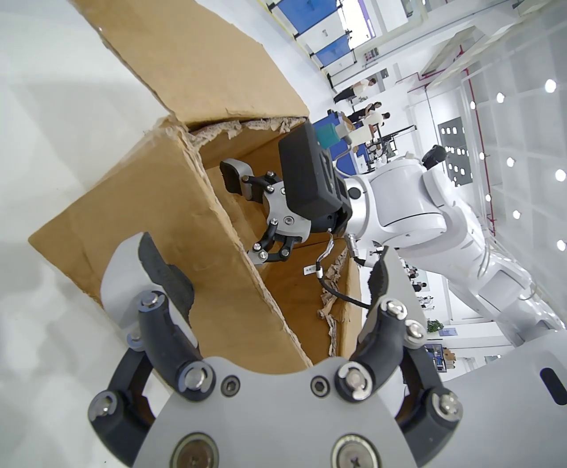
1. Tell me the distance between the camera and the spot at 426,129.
611.6 centimeters
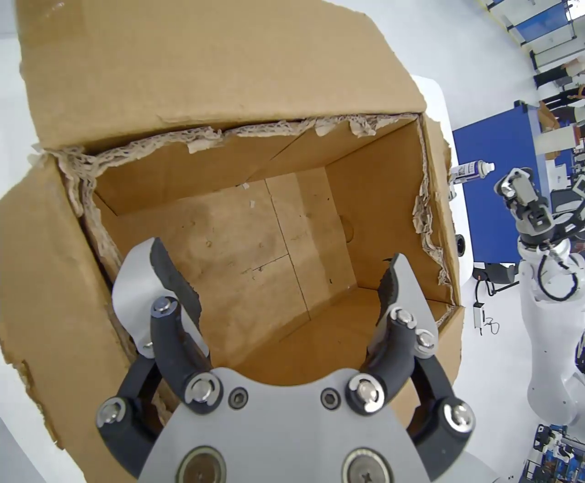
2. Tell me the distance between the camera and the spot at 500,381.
237.3 centimeters
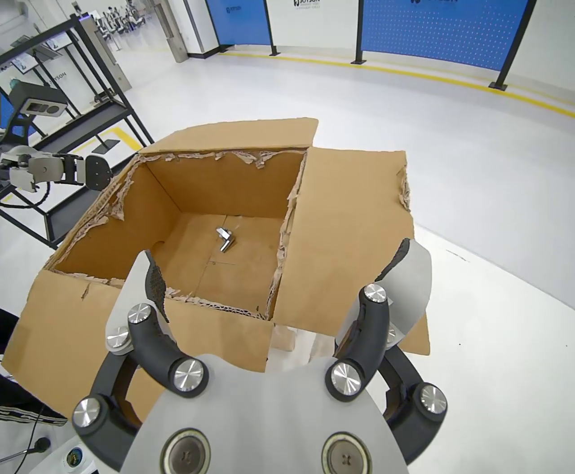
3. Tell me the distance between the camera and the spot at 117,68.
298.0 centimeters
